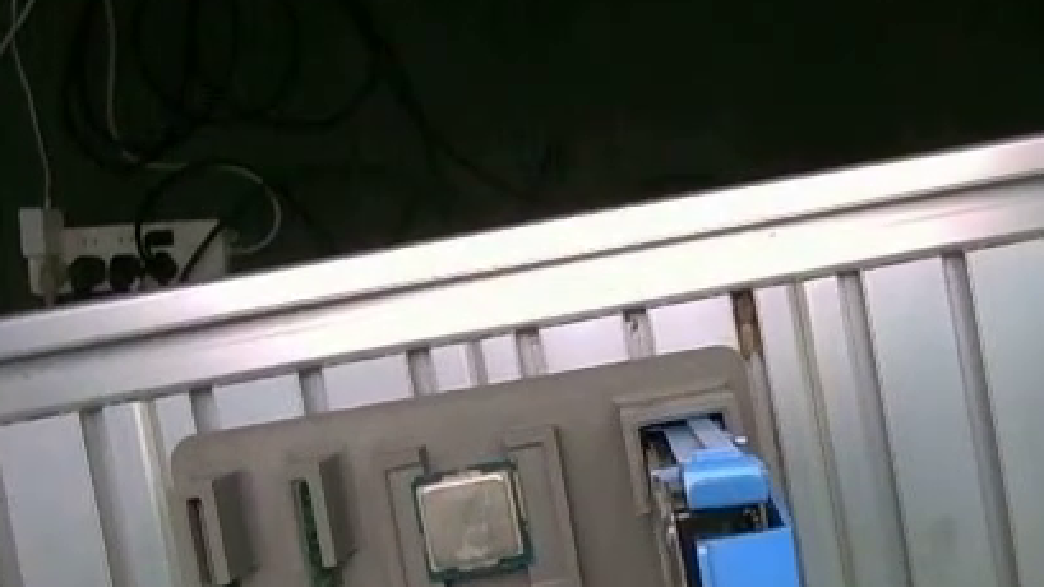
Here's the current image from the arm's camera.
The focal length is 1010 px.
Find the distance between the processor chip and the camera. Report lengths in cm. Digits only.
34.6

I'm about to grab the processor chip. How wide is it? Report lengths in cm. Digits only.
3.3

